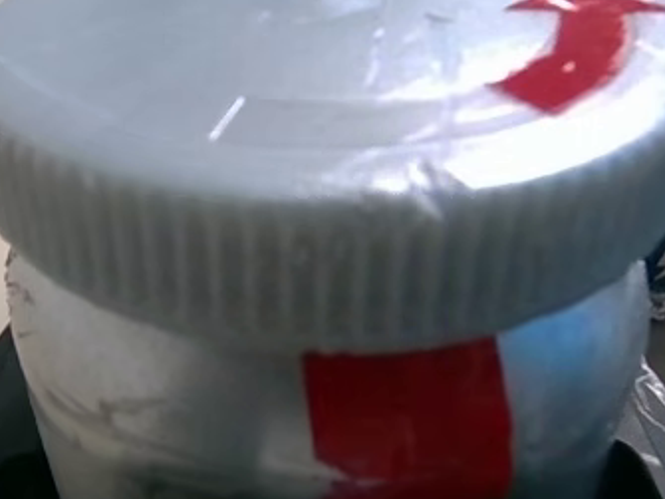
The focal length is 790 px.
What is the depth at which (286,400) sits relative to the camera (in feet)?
0.20

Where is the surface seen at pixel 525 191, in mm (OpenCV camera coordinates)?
(13, -4, 54)

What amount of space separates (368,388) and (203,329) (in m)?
0.01

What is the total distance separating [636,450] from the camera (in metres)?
0.08

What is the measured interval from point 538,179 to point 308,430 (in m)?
0.03

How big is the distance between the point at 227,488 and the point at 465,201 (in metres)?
0.03

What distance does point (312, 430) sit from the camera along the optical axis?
6.2 cm

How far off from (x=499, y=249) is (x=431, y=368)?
11 millimetres

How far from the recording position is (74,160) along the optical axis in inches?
2.14

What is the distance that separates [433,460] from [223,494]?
18 millimetres

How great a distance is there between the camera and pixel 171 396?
0.207 feet

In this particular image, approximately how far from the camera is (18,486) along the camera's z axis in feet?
0.26

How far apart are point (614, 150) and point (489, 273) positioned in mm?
12

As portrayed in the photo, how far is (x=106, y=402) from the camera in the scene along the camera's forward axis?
6.6 cm

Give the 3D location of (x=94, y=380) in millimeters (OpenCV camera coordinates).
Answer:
(-20, 11, 66)

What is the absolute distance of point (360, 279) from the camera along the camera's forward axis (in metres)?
0.06

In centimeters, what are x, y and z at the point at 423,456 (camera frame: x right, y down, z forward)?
(0.7, 1.6, 6.2)

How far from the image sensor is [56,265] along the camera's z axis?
0.191 ft
